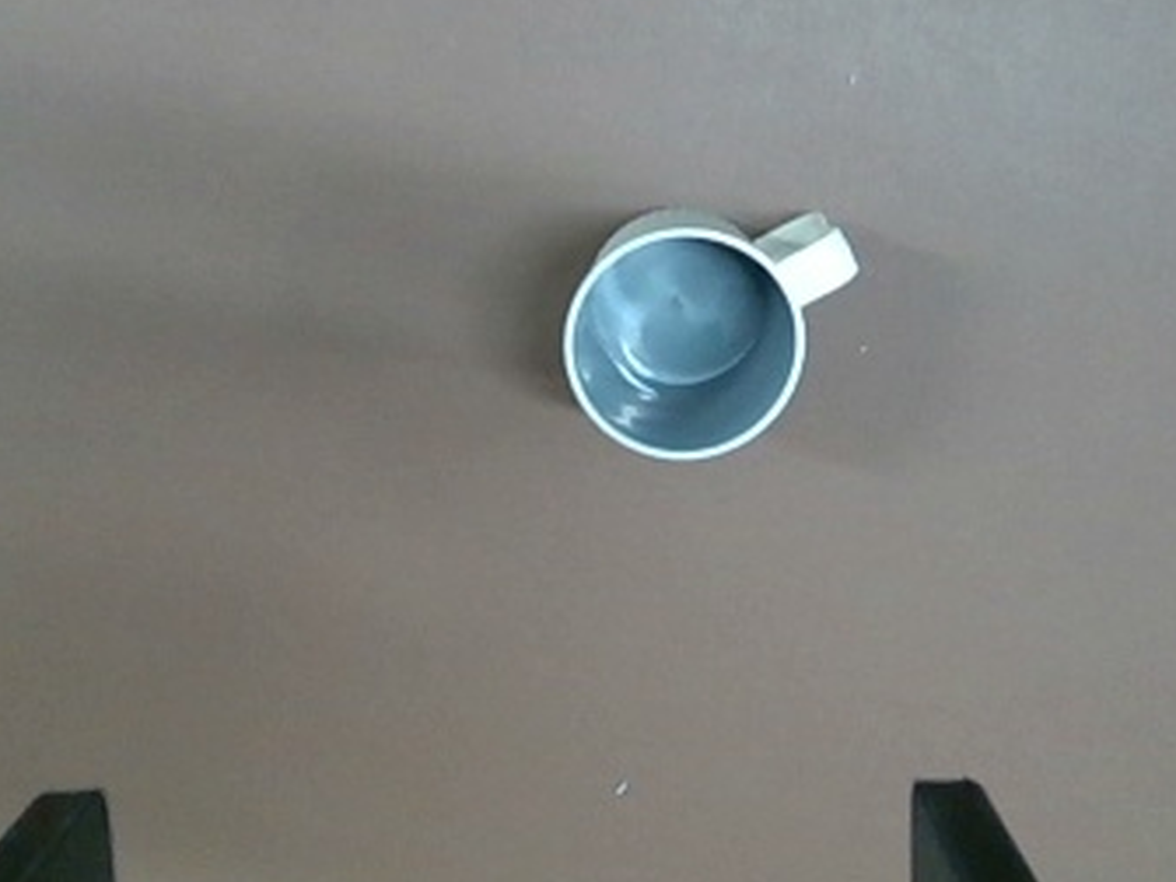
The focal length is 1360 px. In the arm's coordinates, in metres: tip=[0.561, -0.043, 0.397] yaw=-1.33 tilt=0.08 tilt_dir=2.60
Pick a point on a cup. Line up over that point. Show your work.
Cup: at (687, 334)
Spot straight below the gripper: (627, 292)
Offset right in the image ≈ 0.025 m
Offset up in the image ≈ -0.017 m
Image right, in the arm's axes = (cos(yaw), sin(yaw)) = (cos(-1.33), sin(-1.33)) = (0.238, -0.971)
Image up, in the arm's axes = (-sin(yaw), cos(yaw)) = (0.971, 0.238)
Move = offset right * image right + offset up * image up = 0.025 * (0.238, -0.971) + (-0.017) * (0.971, 0.238) = (-0.011, -0.028) m
Goal = tip + move = (0.561, -0.043) + (-0.011, -0.028) = (0.550, -0.071) m
Length of the move = sqrt((-0.011)^2 + (-0.028)^2) = 0.030 m
Lined up before moving (within 0.02 m)? 0.030 >= 0.02, so no
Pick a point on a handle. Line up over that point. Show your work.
Handle: at (813, 257)
Spot straight below the gripper: (627, 292)
Offset right in the image ≈ 0.068 m
Offset up in the image ≈ 0.024 m
Image right, in the arm's axes = (cos(yaw), sin(yaw)) = (cos(-1.33), sin(-1.33)) = (0.238, -0.971)
Image up, in the arm's axes = (-sin(yaw), cos(yaw)) = (0.971, 0.238)
Move = offset right * image right + offset up * image up = 0.068 * (0.238, -0.971) + 0.024 * (0.971, 0.238) = (0.039, -0.060) m
Goal = tip + move = (0.561, -0.043) + (0.039, -0.060) = (0.600, -0.103) m
Length of the move = sqrt(0.039^2 + (-0.060)^2) = 0.072 m
Lined up before moving (within 0.02 m)? 0.072 >= 0.02, so no
